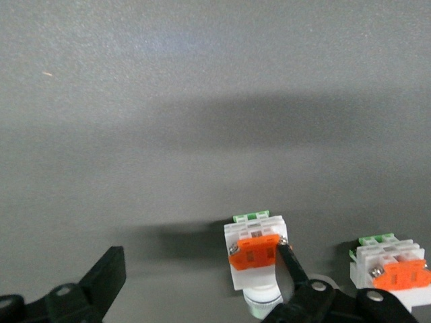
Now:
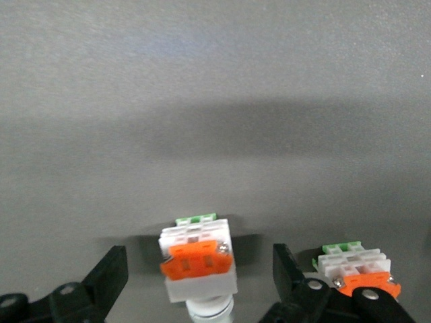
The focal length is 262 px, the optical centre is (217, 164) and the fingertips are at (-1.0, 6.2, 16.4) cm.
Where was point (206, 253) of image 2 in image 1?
[269, 246]
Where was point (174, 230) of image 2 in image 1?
[234, 226]
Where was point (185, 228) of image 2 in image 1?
[245, 224]
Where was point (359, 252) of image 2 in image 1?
[394, 243]
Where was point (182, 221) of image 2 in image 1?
[239, 217]
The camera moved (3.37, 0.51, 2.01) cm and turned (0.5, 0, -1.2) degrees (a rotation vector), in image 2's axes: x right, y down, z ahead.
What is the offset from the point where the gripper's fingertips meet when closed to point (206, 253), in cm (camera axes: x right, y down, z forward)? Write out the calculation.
Match in image 1: (269, 246)
Lens distortion: small
Corrected for the turn = (269, 246) rotated by (-0.5, 0, 1.2) degrees = (267, 250)
Shift in x = 267 − 206 = 61 px
Pixels from centre = 267 − 217 = 50 px
Depth = (focal length × move right − pixels from centre × move ahead) ÷ shift = (262 × 3.37 − 50 × 2.01) ÷ 61 = (882.94 − 100.5) ÷ 61 = 782.44 ÷ 61 = 12.8 cm
Right of the camera = (x − centre x) × depth ÷ focal length = (206 − 217) × 12.8 ÷ 262 = -0.5 cm
Down from the camera = (y − centre y) × depth ÷ focal length = (253 − 164) × 12.8 ÷ 262 = 4.3 cm
Offset = (right, down, depth) − fingertips = (-0.5, 4.3, 12.8) − (-1.0, 6.2, 16.4) = (0.5, -1.9, -3.6) cm
Between the fingers? no
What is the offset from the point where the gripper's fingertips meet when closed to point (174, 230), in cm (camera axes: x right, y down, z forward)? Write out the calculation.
Match in image 1: (234, 226)
Lens distortion: small
Corrected for the turn = (234, 226) rotated by (-0.5, 0, 1.2) degrees = (233, 229)
Shift in x = 233 − 174 = 59 px
Pixels from centre = 233 − 217 = 16 px
Depth = (focal length × move right − pixels from centre × move ahead) ÷ shift = (262 × 3.37 − 16 × 2.01) ÷ 59 = (882.94 − 32.16) ÷ 59 = 850.78 ÷ 59 = 14.4 cm
Right of the camera = (x − centre x) × depth ÷ focal length = (174 − 217) × 14.4 ÷ 262 = -2.4 cm
Down from the camera = (y − centre y) × depth ÷ focal length = (230 − 164) × 14.4 ÷ 262 = 3.6 cm
Offset = (right, down, depth) − fingertips = (-2.4, 3.6, 14.4) − (-1.0, 6.2, 16.4) = (-1.4, -2.6, -2.0) cm
Between the fingers? no
